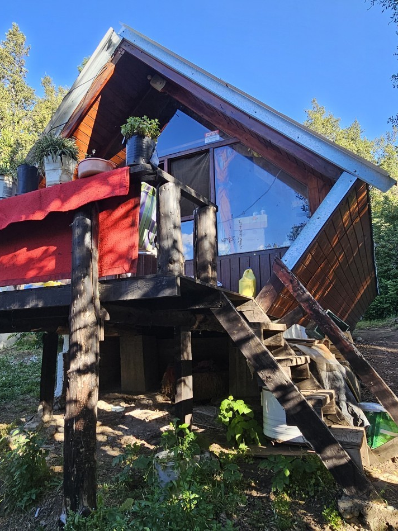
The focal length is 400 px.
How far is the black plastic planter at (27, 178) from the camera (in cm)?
444.9
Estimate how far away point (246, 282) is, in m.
5.29
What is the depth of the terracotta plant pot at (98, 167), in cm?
382.2
